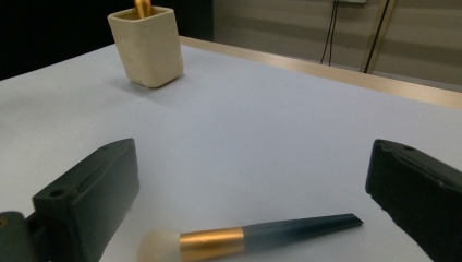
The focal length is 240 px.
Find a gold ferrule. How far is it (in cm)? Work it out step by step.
Pixel: (204, 245)
Edge pixels: (180, 248), (244, 240)
Size in pixels = √((244 − 180)² + (248 − 240)²) = 64 px
True size ≈ 4.6 cm
Distance from the camera = focal length × true size / size in pixels = 240 × 4.6 / 64 = 17.2 cm
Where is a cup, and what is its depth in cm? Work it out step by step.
Pixel: (146, 37)
Edge pixels: (141, 19), (155, 86)
Size in pixels = √((155 − 141)² + (86 − 19)²) = 68 px
True size ≈ 10.1 cm
Distance from the camera = focal length × true size / size in pixels = 240 × 10.1 / 68 = 35.6 cm
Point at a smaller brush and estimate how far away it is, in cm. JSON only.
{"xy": [166, 247], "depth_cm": 16.1}
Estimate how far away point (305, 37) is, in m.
1.423
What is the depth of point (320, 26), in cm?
134.2
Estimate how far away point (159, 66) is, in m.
0.374
